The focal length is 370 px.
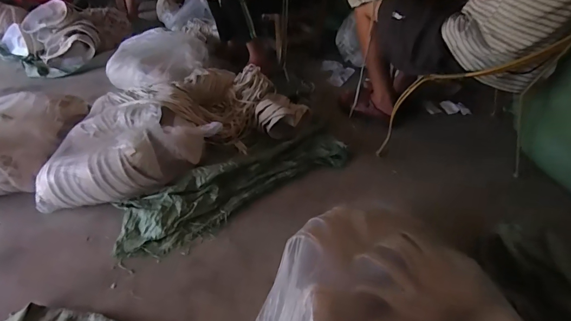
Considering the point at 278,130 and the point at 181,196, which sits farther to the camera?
the point at 278,130

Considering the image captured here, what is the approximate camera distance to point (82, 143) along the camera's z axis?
121.1 centimetres

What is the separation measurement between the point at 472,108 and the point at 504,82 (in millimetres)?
499

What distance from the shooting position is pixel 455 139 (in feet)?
5.27

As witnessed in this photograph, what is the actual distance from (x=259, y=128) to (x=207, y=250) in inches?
20.94

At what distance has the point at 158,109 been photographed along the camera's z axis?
3.903 ft

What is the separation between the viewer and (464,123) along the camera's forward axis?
157.9 centimetres

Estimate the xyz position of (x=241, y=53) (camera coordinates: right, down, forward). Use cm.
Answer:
(-23.2, -56.7, 196.2)

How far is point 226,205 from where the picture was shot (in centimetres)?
112.8

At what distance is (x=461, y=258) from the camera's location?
786 millimetres

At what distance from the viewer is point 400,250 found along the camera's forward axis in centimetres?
78.6

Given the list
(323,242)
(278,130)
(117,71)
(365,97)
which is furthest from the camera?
(117,71)

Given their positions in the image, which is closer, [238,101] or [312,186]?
[312,186]

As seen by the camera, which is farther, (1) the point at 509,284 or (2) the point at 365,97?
(2) the point at 365,97

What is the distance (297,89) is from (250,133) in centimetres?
35.0

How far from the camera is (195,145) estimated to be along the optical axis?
125.9cm

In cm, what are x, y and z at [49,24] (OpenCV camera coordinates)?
(-128.8, -74.2, 200.5)

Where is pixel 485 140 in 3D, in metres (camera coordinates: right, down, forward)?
(0.838, -0.083, 1.546)

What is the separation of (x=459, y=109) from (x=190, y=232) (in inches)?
47.87

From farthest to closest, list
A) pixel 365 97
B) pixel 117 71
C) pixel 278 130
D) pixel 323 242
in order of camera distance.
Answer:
pixel 117 71 > pixel 365 97 > pixel 278 130 > pixel 323 242

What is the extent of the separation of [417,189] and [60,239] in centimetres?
108.8

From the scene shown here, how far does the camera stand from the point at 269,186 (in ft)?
3.94

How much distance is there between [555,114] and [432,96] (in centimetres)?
49.9
